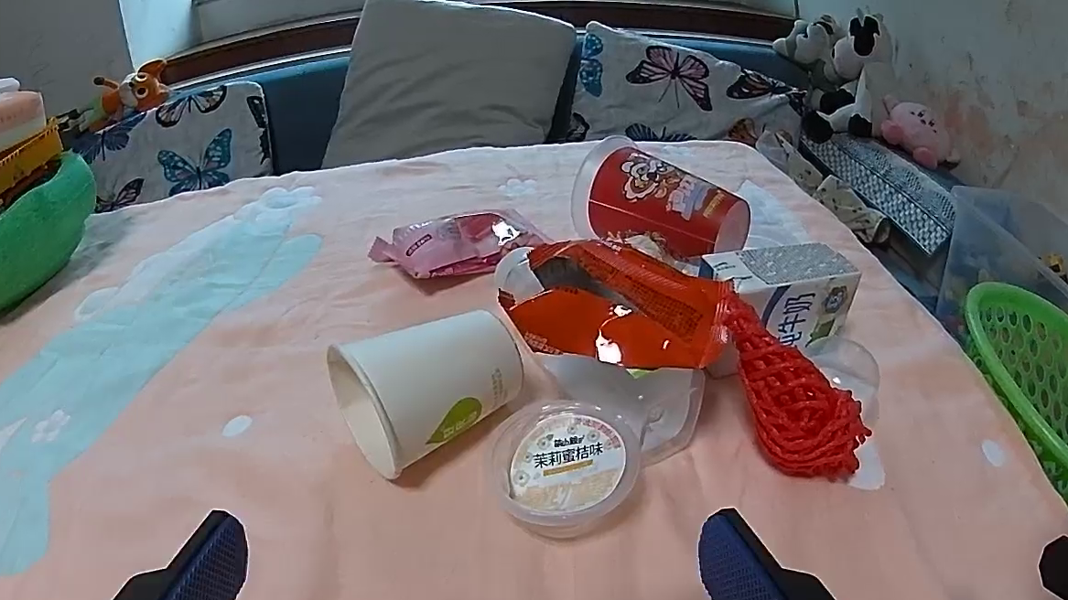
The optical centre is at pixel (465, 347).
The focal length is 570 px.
What is the position of the paper cup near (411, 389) expressed in the camera frame? Axes: x right, y down, z forward. Answer in mm.
(-26, 15, 255)
Tell me the coordinates of the orange wrapper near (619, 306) in the camera's frame of reference, where the axes are x right, y down, z forward, in mm.
(70, -23, 254)
